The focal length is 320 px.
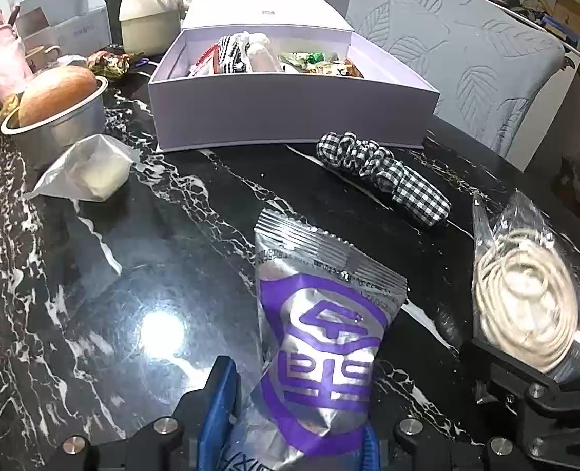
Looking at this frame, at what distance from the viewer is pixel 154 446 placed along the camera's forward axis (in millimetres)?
60

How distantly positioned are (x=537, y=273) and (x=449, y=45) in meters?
0.53

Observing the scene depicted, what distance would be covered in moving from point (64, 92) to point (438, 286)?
281 mm

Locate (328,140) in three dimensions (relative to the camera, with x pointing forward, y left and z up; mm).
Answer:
(201, -25, 63)

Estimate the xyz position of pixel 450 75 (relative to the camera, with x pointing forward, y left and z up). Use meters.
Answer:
(0.478, -0.294, 0.309)

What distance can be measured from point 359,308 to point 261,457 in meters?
0.06

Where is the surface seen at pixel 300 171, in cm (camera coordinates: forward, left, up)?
(21.4, -0.7, 4.4)

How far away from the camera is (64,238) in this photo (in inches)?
6.30

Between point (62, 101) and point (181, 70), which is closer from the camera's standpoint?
point (62, 101)

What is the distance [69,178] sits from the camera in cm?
13.7

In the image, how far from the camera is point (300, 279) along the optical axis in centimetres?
10.0

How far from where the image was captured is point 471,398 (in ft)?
0.38

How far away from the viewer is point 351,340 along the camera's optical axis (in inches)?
3.46

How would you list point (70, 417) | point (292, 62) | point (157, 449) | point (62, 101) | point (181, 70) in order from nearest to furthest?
point (157, 449), point (70, 417), point (62, 101), point (181, 70), point (292, 62)

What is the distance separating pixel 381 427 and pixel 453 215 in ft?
0.56

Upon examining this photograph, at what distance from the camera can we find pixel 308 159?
0.23 m

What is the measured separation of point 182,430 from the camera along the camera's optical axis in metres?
0.07

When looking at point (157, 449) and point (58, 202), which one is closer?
point (157, 449)

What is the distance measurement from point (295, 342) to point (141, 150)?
20.6cm

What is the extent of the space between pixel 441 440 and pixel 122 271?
0.519 ft

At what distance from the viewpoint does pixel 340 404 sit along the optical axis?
2.97 inches

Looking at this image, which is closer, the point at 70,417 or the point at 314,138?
the point at 70,417

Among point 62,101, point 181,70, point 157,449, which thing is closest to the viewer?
point 157,449
